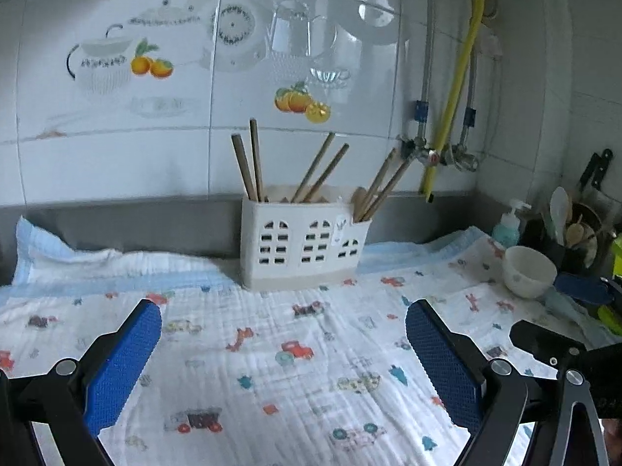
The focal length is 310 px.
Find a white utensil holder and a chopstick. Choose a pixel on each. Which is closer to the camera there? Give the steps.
White utensil holder: at (293, 245), depth ≈ 42.3 cm
Chopstick: at (235, 136), depth ≈ 31.6 cm
Depths: 31.6 < 42.3
Closer to the camera: chopstick
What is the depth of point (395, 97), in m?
0.522
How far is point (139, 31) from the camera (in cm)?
34.9
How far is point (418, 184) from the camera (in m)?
0.618
